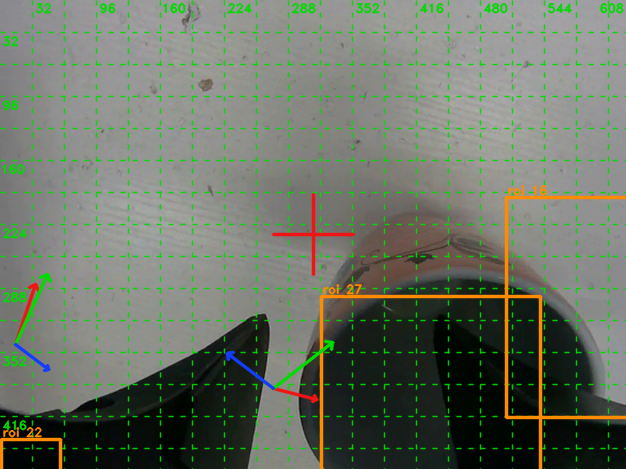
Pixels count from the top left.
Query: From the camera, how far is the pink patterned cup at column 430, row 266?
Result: ~10.6cm
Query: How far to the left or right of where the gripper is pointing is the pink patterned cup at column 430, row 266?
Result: right: 2.1cm
